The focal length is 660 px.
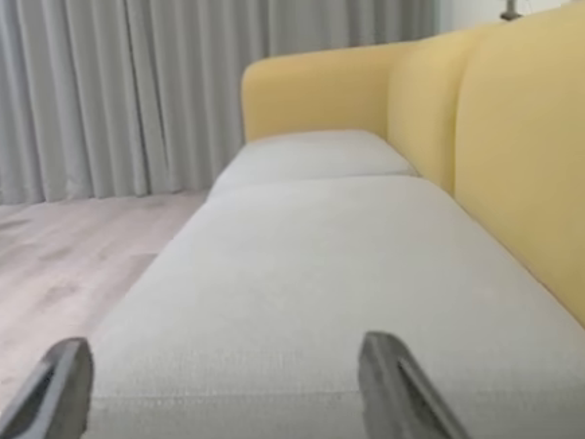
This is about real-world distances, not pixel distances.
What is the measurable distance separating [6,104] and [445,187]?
291.1cm

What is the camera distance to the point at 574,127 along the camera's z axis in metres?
0.846

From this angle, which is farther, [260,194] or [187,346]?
[260,194]

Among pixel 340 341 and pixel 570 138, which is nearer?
pixel 340 341

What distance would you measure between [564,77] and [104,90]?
10.393 feet

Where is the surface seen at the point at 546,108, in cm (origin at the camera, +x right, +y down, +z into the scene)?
(33.6, -14.5, 95.3)

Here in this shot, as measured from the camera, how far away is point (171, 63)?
3663mm

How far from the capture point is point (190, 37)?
3635 millimetres

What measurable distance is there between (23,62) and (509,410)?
3666 millimetres

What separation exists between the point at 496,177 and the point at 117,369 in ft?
2.641

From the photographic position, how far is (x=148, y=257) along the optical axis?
236.5 centimetres

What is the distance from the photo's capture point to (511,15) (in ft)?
6.994

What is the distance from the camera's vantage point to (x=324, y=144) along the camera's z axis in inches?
88.64

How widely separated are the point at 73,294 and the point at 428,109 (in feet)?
3.800

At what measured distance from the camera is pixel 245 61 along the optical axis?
3.656 meters

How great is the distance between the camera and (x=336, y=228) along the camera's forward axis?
1.057 metres

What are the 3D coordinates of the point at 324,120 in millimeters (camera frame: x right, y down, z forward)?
(126, -407, 2884)

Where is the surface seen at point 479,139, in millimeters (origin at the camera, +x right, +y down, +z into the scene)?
(352, -148, 1342)

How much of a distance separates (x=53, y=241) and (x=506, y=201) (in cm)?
212.2

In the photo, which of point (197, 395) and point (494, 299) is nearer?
point (197, 395)

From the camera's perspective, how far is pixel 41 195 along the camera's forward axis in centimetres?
379.3

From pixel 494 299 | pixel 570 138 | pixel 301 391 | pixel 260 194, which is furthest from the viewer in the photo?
pixel 260 194

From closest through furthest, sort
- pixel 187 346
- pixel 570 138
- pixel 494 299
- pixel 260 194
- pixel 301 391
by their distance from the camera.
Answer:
pixel 301 391, pixel 187 346, pixel 494 299, pixel 570 138, pixel 260 194
